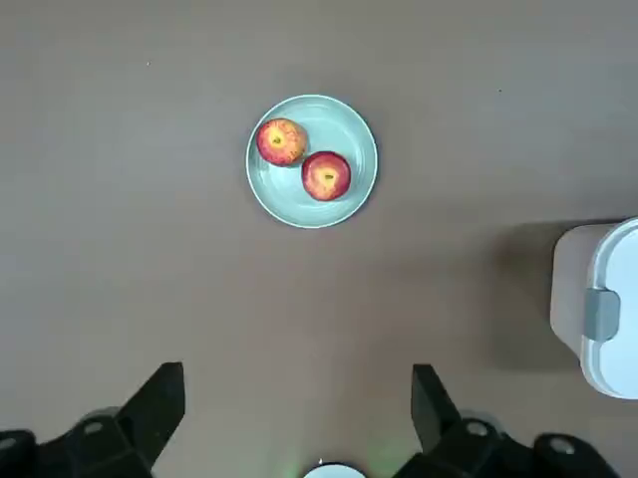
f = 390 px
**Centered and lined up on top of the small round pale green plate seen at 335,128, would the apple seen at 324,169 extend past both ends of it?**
No.

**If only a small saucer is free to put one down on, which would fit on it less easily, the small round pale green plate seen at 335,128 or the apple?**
The small round pale green plate.

